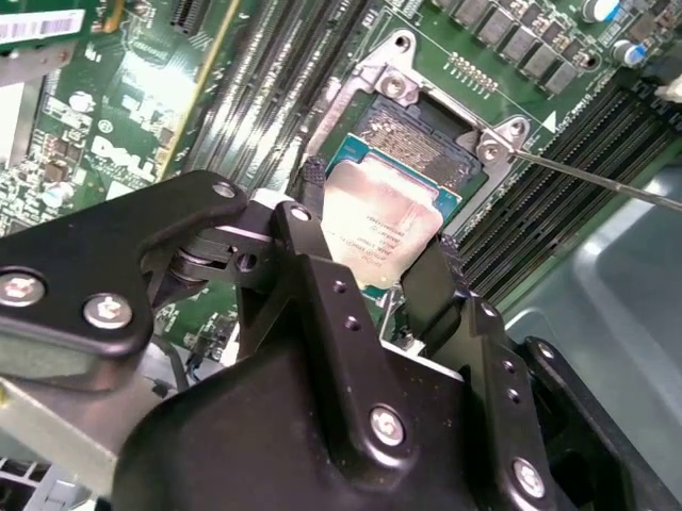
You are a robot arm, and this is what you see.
Give me the range from the camera to pixel (643, 466). Measure in centimetres. Use a full sentence.
The depth of pixel (643, 466) is 8.5 centimetres.
Guess how far pixel (521, 179) is from the lens. Measure in centimetres. Use a full sentence.
The image puts pixel (521, 179) at a depth of 17.6 centimetres.
Between pixel (102, 150) and pixel (424, 424), how far is it? Measure in centimetres. Use a full sentence.
The distance from pixel (424, 424) to pixel (102, 150) is 16.7 centimetres.
What's the z-distance of pixel (122, 94) from the camera? Measure in centimetres. Use a full sentence.
Pixel (122, 94) appears at a camera distance of 16.1 centimetres.
